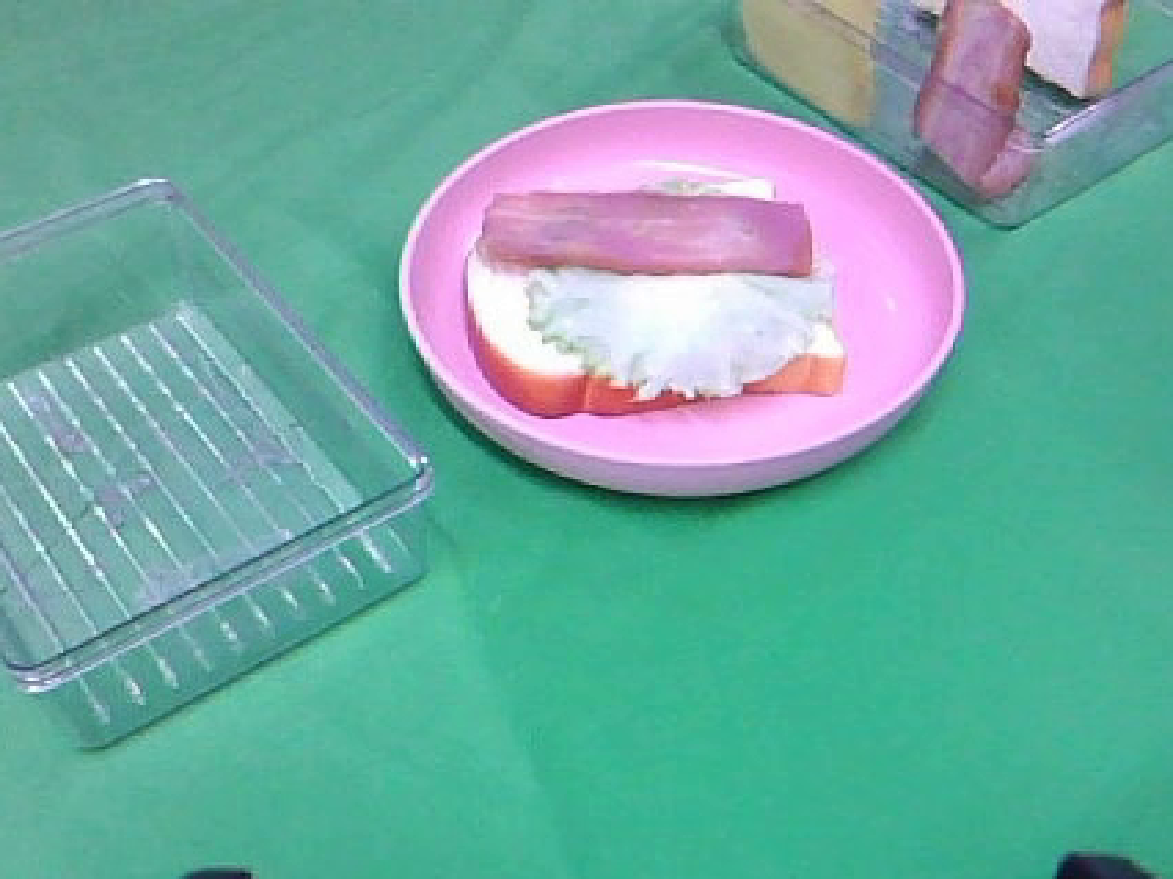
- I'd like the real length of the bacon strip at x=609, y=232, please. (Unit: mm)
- Approximately 126 mm
